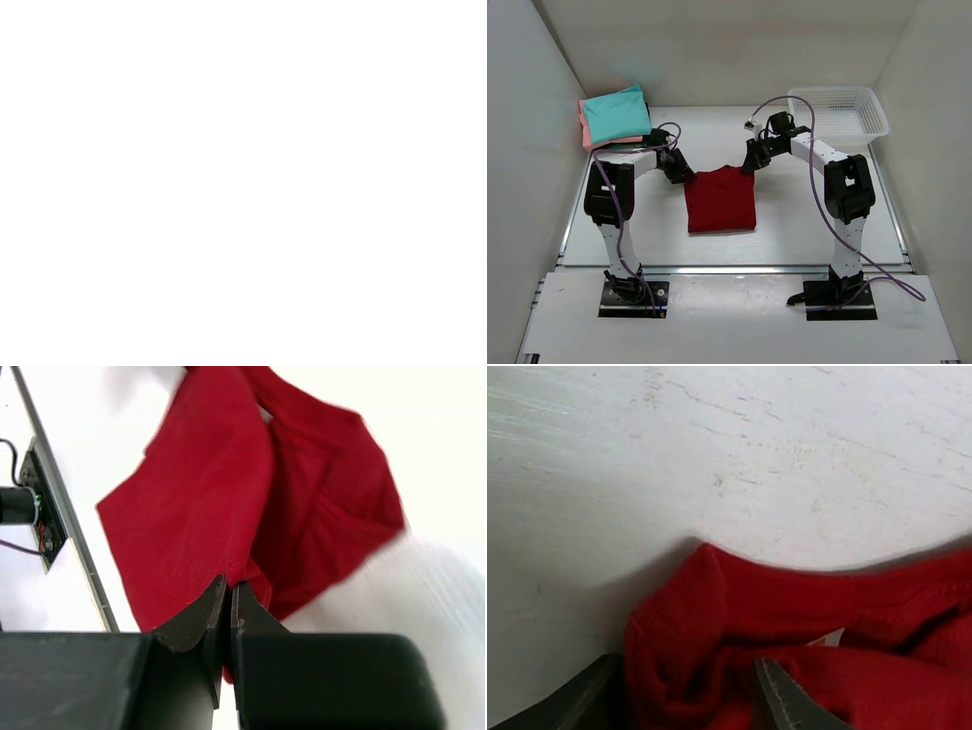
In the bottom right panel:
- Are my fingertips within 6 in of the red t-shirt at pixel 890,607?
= Yes
